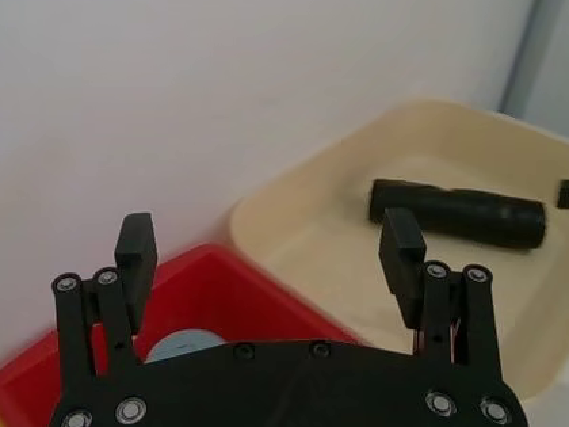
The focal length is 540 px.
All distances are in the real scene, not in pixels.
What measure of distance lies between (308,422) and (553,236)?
528 millimetres

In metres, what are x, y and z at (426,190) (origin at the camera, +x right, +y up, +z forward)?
(0.140, 0.023, 0.539)

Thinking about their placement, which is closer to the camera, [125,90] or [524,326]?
[125,90]

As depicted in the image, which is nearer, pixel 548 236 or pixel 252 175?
pixel 252 175

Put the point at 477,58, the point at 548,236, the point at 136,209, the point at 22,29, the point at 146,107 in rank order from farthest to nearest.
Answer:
the point at 477,58, the point at 548,236, the point at 136,209, the point at 146,107, the point at 22,29

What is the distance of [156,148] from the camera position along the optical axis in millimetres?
341

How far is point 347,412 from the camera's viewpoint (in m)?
0.102

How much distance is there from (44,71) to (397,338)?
0.324 m

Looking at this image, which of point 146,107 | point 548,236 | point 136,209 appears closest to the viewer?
point 146,107

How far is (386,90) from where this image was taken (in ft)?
1.817

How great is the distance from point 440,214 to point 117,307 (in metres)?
0.433

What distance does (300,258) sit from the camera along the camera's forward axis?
0.498 metres

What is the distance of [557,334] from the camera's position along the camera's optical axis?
0.429 metres

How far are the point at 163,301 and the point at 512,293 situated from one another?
0.306 meters

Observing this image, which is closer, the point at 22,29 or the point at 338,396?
the point at 338,396

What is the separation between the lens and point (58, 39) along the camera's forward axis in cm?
25.7

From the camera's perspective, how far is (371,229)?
0.538m

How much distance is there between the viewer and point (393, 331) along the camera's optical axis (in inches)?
17.40

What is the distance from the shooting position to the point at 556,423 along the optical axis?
1.275 feet

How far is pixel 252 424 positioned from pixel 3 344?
0.273m

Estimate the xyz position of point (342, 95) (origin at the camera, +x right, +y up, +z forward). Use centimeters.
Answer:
(5.3, 10.9, 49.2)

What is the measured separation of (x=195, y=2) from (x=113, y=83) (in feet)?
0.237

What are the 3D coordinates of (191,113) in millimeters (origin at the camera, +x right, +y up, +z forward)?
(-62, 67, 352)
